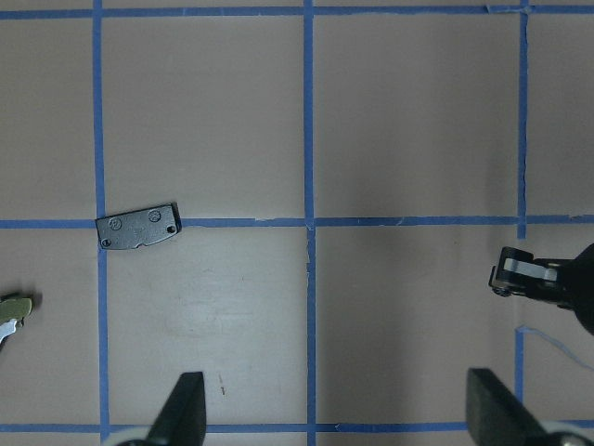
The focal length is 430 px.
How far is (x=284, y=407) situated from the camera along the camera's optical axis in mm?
500

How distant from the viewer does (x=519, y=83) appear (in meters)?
0.489

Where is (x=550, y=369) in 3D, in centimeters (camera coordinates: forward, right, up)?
(49.8, 29.2, -16.8)

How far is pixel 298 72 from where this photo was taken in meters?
0.489

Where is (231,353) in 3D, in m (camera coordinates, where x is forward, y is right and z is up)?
(0.499, -0.079, -0.149)

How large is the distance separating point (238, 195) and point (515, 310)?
34.6 centimetres

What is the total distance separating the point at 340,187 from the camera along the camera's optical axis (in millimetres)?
493

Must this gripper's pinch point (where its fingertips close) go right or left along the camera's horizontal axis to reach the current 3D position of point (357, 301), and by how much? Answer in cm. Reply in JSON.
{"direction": "right", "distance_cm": 5.5}

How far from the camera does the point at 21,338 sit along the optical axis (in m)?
0.498

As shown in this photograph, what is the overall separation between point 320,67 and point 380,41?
0.073m

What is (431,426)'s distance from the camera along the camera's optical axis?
0.500m

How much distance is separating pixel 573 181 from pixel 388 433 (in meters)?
0.360

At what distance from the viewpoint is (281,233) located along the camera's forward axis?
0.494 metres

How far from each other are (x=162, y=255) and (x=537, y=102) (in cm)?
46.3

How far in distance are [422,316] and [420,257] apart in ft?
0.222

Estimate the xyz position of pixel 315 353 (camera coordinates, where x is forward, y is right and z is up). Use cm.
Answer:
(49.8, 1.8, -14.9)

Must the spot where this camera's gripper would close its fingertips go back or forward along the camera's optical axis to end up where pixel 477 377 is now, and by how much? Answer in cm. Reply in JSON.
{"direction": "back", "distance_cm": 2.4}

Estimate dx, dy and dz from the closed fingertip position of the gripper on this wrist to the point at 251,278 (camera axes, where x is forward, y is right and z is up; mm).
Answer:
(336, -67, -4)

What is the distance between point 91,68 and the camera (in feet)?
1.603

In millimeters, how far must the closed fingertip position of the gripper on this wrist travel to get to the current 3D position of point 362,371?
362

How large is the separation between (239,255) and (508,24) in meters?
0.403

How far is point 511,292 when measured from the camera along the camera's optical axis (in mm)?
346
